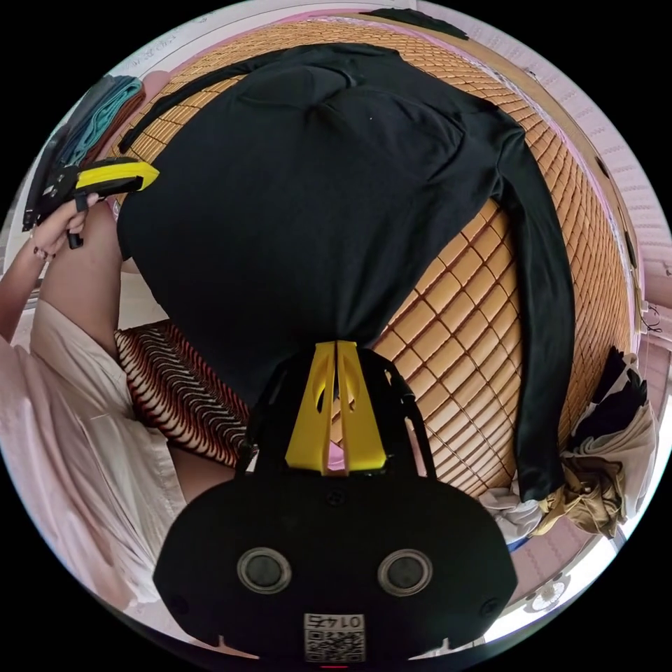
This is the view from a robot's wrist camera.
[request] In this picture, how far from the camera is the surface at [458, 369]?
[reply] 188 millimeters
